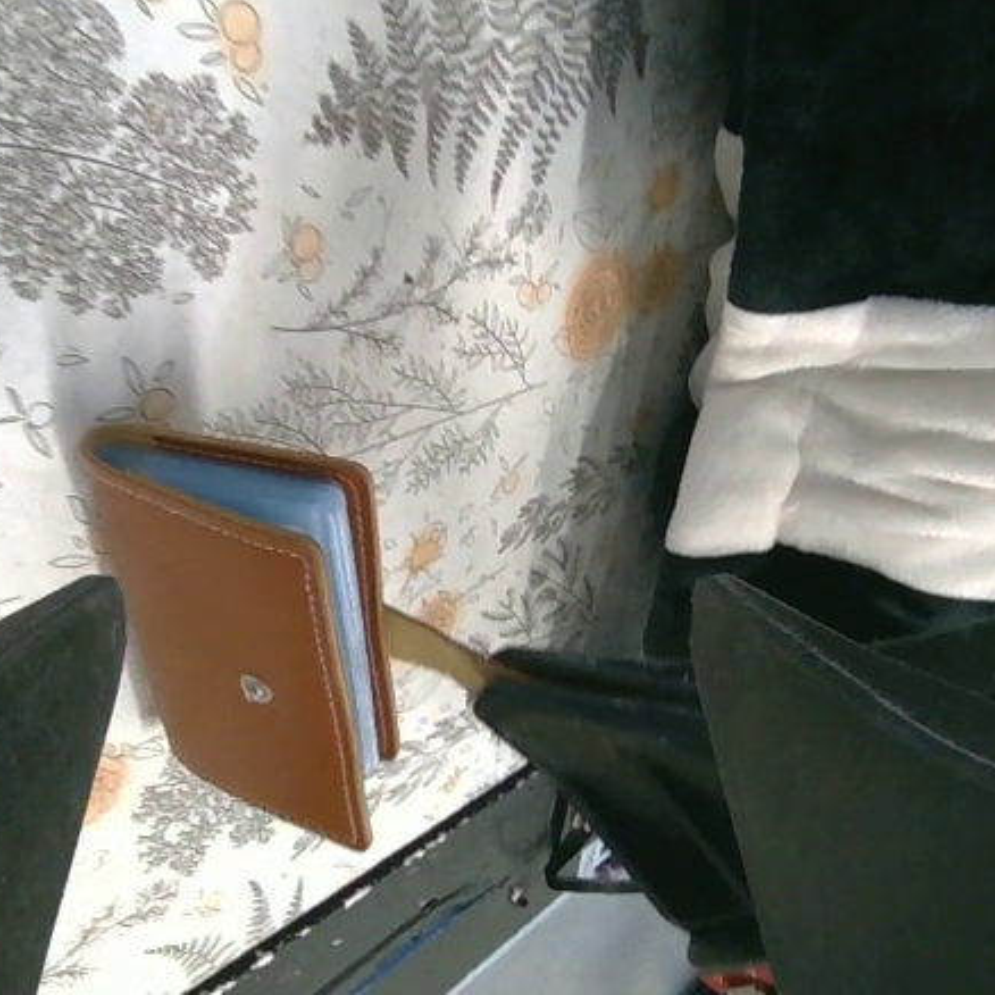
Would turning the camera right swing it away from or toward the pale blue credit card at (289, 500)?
away from

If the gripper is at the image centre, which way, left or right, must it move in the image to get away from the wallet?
right

